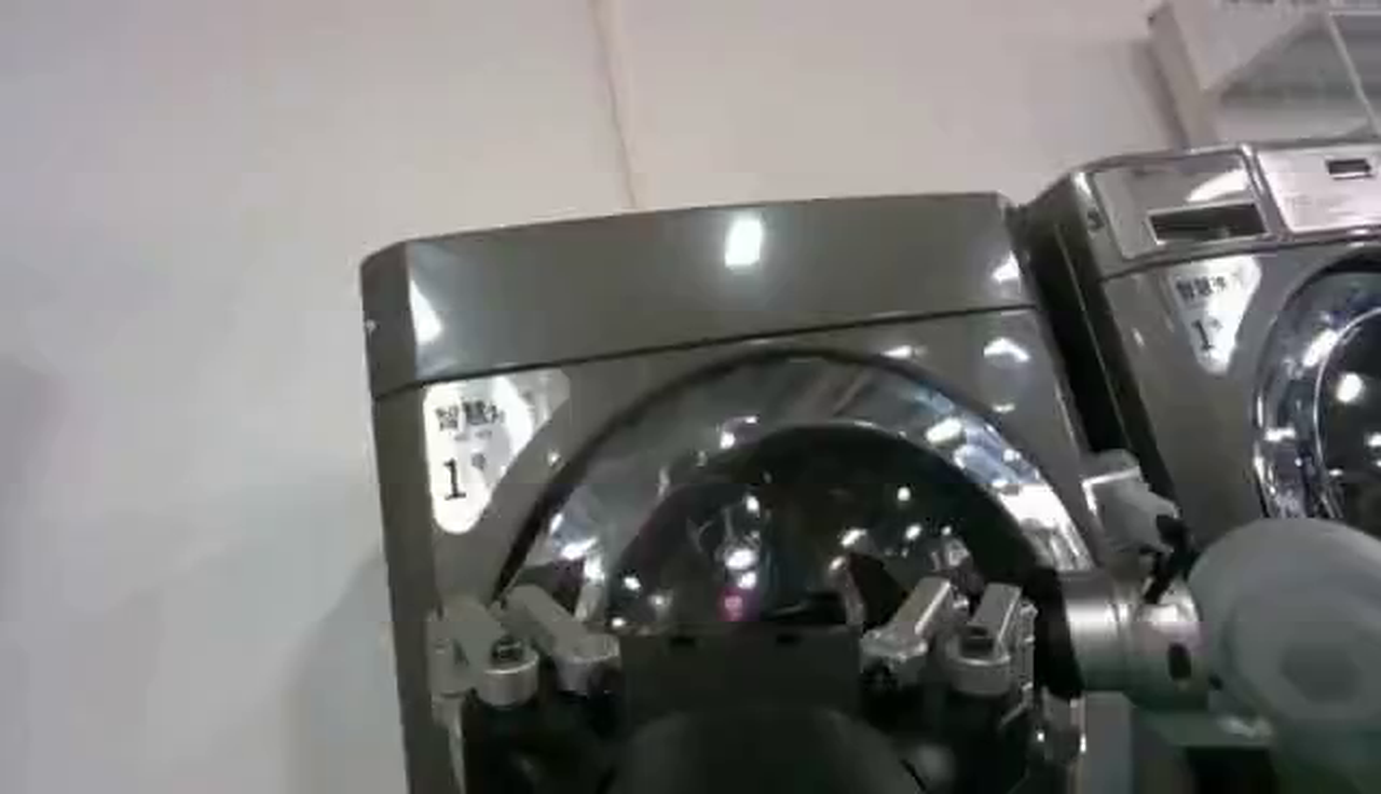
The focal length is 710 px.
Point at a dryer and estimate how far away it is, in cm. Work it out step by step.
Location: (721, 408)
Edge pixels: (384, 520), (1077, 441)
Apparent size = √((1077 − 384)² + (520 − 441)²) = 697 px
Real size ≈ 63.0 cm
Distance from the camera = focal length × real size ÷ apparent size = 710 × 63.0 ÷ 697 = 64.2 cm
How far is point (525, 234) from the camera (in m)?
0.611
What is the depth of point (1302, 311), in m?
0.752
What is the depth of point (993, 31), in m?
1.823
